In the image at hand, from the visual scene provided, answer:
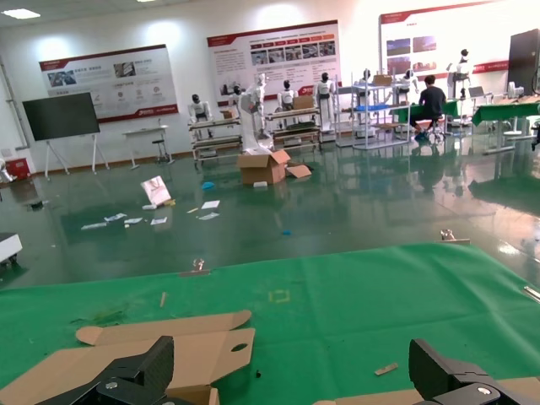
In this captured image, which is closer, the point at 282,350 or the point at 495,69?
the point at 282,350

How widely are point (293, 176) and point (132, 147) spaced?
413.0 cm

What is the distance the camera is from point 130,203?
4372mm

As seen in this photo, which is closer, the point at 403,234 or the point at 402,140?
the point at 403,234

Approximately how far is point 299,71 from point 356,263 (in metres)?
7.121

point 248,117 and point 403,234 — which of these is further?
point 248,117

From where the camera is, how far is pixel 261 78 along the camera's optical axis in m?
5.664

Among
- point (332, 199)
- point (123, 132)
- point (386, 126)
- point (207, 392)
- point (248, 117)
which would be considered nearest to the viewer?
point (207, 392)

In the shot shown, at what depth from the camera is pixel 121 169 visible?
7022mm

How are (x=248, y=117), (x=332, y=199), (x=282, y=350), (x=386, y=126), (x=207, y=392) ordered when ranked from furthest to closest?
(x=386, y=126) > (x=248, y=117) > (x=332, y=199) > (x=282, y=350) > (x=207, y=392)

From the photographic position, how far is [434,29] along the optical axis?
21.286ft

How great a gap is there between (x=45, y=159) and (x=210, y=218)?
540.7cm

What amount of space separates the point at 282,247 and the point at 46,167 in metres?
6.338

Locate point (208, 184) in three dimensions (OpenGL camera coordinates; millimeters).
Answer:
(-945, 304, -4973)

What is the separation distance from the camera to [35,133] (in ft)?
21.562

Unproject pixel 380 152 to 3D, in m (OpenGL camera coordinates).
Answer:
(1.968, 0.952, -6.005)

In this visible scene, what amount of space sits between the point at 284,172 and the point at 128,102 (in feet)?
13.592

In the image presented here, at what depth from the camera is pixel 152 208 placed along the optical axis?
13.420 ft

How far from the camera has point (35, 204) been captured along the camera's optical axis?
190.15 inches

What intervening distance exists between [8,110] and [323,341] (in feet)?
26.833

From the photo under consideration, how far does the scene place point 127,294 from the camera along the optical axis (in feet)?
2.319

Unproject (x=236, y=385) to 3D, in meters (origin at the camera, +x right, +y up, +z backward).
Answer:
(-0.047, -0.242, -0.439)

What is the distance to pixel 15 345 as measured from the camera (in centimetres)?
57.9
